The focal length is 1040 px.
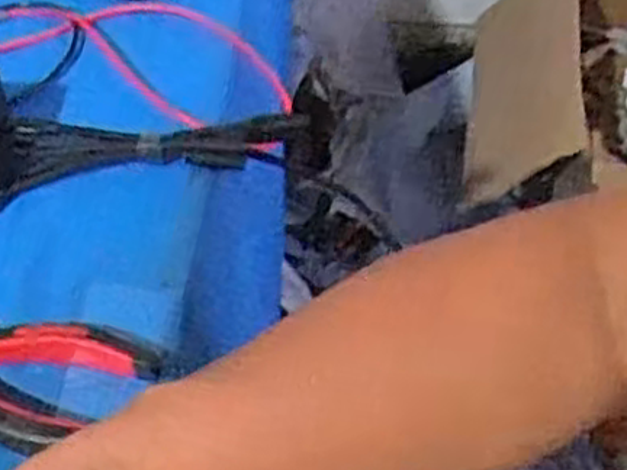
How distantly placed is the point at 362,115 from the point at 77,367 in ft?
2.25

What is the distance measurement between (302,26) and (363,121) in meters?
0.15

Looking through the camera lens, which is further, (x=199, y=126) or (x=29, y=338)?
(x=199, y=126)

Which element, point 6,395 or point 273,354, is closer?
point 273,354

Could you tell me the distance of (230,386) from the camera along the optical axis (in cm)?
36.1

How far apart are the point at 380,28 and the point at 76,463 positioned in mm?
813

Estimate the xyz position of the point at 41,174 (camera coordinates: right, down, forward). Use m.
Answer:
(-0.141, -0.031, 0.528)

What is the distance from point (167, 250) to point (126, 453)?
0.18 meters

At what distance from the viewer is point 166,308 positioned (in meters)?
0.49

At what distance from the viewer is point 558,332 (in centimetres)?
37.1

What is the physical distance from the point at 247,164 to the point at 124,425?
23.0 centimetres

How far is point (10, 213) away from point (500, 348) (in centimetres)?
26.7

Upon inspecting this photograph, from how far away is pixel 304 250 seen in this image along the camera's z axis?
1149mm

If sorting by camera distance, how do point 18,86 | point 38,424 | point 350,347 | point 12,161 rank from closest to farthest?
1. point 350,347
2. point 38,424
3. point 12,161
4. point 18,86

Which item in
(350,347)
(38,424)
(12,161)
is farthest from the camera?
(12,161)

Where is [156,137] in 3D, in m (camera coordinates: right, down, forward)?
(-0.084, -0.052, 0.549)

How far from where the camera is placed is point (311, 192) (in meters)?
1.10

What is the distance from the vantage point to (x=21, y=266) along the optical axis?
0.49 m

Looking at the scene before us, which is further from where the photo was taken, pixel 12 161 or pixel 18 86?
pixel 18 86

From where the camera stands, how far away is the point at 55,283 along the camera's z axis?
0.49 meters

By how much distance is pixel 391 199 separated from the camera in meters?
1.14

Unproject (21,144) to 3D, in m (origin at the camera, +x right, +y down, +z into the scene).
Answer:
(-0.151, -0.047, 0.526)

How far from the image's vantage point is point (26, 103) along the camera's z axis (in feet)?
1.92
